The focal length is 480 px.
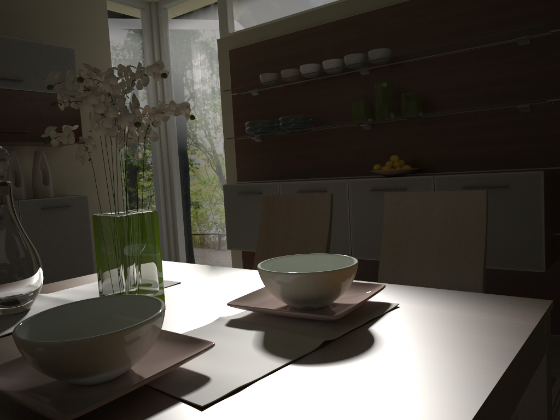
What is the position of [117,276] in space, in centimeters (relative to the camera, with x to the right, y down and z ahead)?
(-37, 15, 110)

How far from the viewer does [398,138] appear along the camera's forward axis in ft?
11.6

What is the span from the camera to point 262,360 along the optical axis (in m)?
0.83

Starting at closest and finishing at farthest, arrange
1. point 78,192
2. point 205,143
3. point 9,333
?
point 9,333 → point 78,192 → point 205,143

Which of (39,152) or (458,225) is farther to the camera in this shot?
(39,152)

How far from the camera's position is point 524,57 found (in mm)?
2982

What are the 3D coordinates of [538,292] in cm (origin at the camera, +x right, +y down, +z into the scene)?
(163, 52, 306)

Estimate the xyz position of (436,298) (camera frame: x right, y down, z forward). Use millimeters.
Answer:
(376, 212, 1167)

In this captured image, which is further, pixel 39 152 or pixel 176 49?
pixel 176 49

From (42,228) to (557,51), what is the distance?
3.81 m

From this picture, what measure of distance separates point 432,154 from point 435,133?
148 millimetres

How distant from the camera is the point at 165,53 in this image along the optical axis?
520 centimetres

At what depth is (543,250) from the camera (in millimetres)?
2710

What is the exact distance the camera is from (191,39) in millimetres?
4945

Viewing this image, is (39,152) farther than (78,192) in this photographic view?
No

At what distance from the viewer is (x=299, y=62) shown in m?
3.99

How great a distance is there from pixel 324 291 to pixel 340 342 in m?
0.14

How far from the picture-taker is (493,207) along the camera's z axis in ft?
9.35

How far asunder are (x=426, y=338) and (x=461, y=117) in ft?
8.75

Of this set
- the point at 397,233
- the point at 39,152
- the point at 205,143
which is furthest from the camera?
the point at 205,143

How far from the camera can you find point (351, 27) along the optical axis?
3.67 m

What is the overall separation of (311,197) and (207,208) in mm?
3195

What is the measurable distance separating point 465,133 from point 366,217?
87cm
